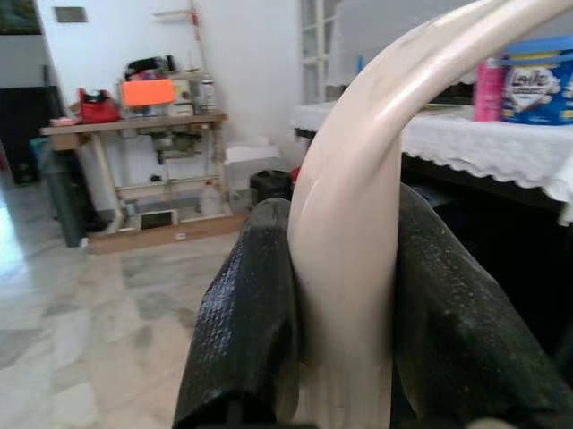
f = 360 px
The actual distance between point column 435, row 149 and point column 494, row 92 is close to 19cm.
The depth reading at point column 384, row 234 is 6cm.
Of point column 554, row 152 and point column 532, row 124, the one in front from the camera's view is point column 554, row 152.
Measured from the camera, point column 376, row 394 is 7cm away.
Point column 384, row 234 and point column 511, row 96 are 95cm apart.
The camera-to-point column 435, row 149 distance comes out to 96cm.
